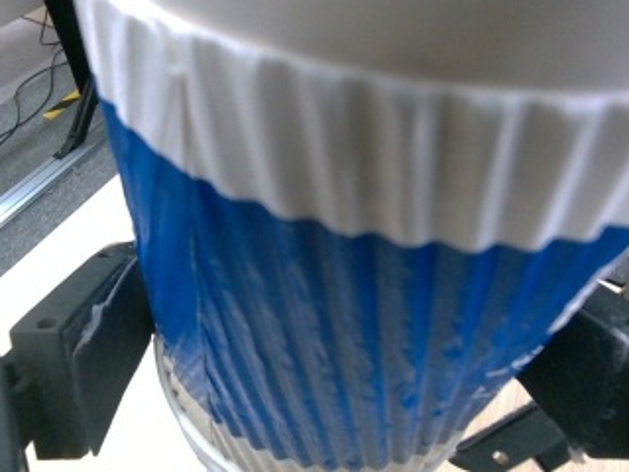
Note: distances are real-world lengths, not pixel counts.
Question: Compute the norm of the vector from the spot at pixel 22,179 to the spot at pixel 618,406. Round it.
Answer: 159 centimeters.

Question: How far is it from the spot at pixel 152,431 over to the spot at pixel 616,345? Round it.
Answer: 36 centimeters.

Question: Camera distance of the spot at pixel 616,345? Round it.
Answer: 7 centimeters.

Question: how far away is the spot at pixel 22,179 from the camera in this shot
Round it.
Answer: 129 centimeters.

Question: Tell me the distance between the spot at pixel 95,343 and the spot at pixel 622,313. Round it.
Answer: 8 centimeters.

